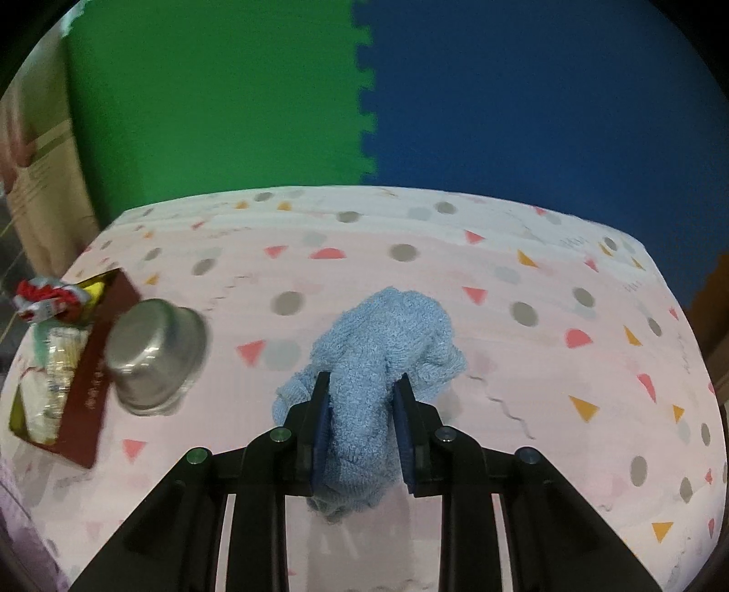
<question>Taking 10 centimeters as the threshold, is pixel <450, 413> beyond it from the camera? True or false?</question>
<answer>True.</answer>
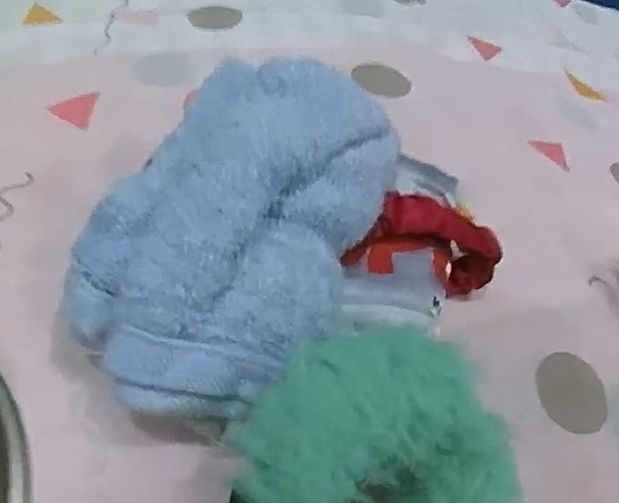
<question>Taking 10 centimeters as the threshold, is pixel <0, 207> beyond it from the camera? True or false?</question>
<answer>True.</answer>
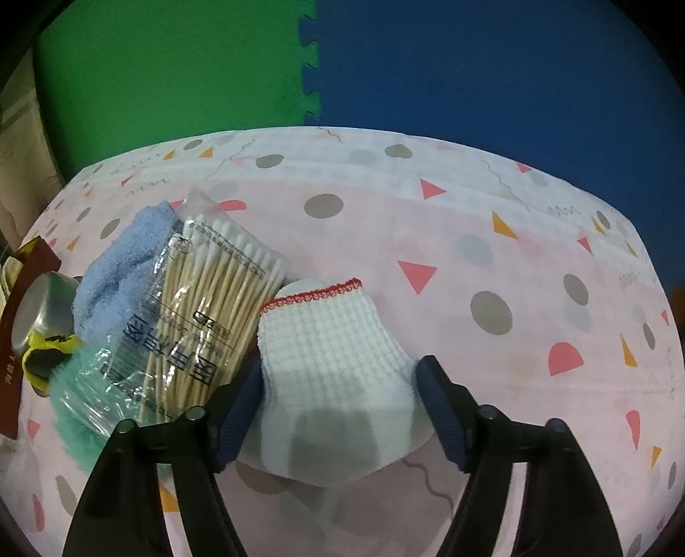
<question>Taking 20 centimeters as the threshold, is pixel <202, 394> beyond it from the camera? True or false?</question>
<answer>False.</answer>
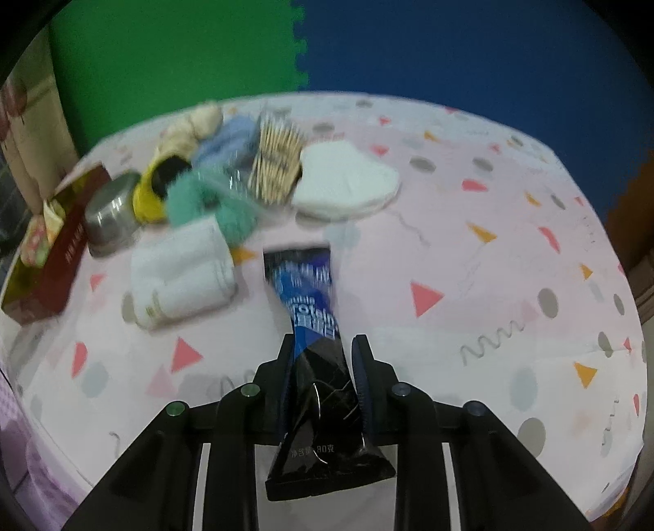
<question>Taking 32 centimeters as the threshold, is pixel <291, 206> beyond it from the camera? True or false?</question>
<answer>False.</answer>
